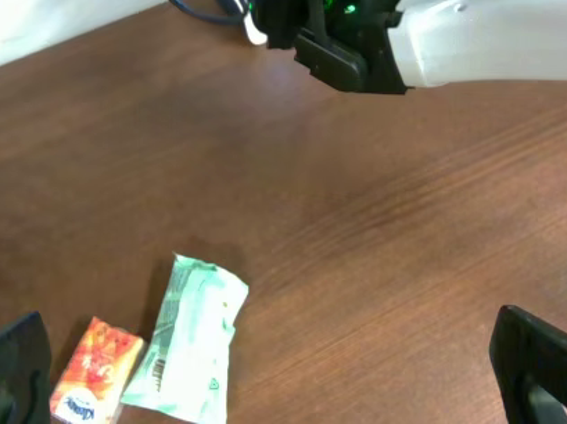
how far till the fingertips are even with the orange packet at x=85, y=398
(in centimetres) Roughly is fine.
The orange packet at x=85, y=398 is 16 centimetres ahead.
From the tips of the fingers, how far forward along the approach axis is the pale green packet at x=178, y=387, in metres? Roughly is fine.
0.16 metres more.
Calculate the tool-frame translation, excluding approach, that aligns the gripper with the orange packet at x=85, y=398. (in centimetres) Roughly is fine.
To line the gripper up with the orange packet at x=85, y=398 in its own frame, it should move 14 centimetres to the left and 23 centimetres down.
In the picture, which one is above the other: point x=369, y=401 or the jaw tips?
The jaw tips appear above point x=369, y=401 in the picture.
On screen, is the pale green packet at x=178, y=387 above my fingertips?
No.
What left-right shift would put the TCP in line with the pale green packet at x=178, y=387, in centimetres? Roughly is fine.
For the pale green packet at x=178, y=387: 7 centimetres to the left.
